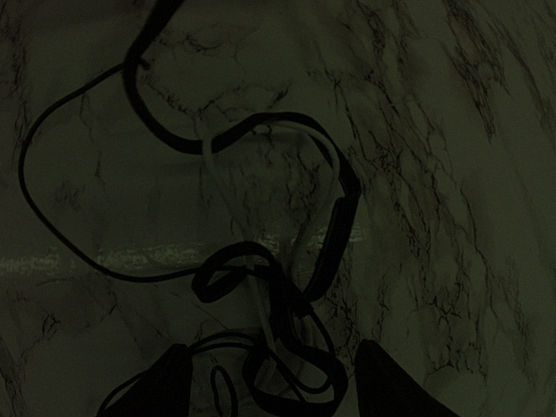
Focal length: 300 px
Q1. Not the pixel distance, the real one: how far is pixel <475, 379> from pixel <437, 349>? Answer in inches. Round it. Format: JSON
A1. {"estimate_in": 2}

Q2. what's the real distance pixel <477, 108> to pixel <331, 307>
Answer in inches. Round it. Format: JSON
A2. {"estimate_in": 6}

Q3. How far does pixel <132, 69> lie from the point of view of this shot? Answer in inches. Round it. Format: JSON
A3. {"estimate_in": 5}

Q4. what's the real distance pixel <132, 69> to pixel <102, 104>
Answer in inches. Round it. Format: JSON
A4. {"estimate_in": 1}

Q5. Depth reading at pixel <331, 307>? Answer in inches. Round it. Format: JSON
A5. {"estimate_in": 5}

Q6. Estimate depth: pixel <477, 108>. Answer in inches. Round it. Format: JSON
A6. {"estimate_in": 6}

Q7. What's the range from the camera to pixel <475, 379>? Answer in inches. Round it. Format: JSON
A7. {"estimate_in": 5}

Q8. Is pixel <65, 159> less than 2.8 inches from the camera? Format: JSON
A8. {"estimate": false}

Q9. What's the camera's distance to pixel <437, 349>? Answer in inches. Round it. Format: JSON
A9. {"estimate_in": 5}

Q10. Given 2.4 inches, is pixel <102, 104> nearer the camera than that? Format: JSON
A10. {"estimate": false}

